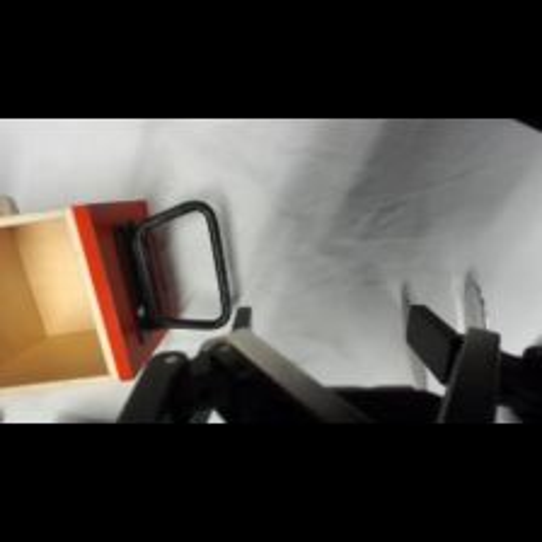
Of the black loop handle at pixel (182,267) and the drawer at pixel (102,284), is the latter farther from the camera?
No.
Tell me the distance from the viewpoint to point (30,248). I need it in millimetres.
262 millimetres.
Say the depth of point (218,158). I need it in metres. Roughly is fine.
0.23 metres.
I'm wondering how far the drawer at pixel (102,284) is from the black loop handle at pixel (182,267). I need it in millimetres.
80 millimetres.
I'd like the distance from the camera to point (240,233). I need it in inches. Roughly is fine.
10 inches.
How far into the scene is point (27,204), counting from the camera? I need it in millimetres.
256 millimetres.
